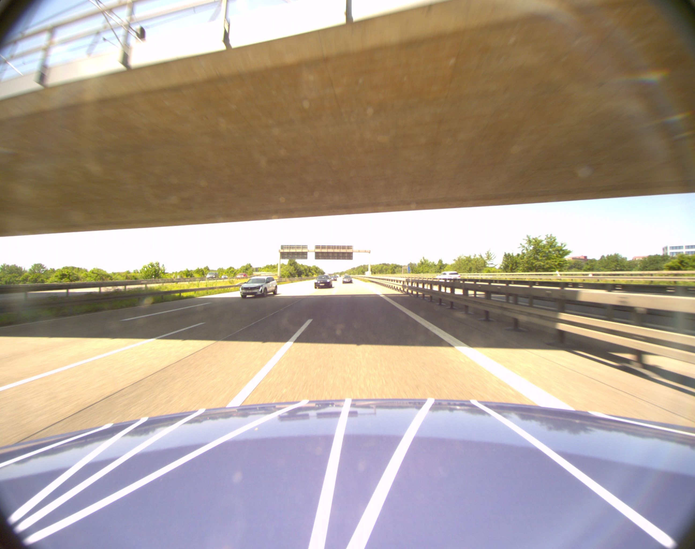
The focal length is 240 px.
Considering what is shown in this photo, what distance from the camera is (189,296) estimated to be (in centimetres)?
2076

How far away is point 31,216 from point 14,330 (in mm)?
10289

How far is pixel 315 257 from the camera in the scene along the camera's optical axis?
5936 cm

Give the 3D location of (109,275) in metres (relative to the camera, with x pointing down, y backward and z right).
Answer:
(-0.26, -36.45, -35.72)

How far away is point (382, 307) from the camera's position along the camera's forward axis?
469 inches

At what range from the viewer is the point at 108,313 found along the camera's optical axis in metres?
13.3

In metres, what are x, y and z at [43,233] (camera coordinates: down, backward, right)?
(-3.51, -19.57, -24.45)

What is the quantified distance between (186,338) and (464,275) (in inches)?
1114

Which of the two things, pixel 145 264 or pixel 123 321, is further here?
pixel 145 264

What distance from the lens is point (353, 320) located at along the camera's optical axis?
8845 millimetres

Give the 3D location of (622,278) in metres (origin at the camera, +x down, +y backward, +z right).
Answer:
(0.08, -20.60, 23.13)

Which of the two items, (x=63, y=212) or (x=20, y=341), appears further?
(x=63, y=212)

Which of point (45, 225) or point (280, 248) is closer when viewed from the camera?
point (45, 225)

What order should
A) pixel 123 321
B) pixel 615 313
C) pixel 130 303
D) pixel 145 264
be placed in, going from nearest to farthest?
pixel 615 313, pixel 123 321, pixel 130 303, pixel 145 264

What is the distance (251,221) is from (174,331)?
10091 millimetres

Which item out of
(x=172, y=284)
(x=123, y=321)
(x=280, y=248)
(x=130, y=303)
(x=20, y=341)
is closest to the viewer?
(x=20, y=341)

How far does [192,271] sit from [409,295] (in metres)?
63.6

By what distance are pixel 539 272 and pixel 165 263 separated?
66995 millimetres

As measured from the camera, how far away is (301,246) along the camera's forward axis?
5878 cm

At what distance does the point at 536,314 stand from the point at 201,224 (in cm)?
1988

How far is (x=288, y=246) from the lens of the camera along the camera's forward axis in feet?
194

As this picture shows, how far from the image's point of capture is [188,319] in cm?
1019

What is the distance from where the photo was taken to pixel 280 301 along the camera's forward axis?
16.4 m
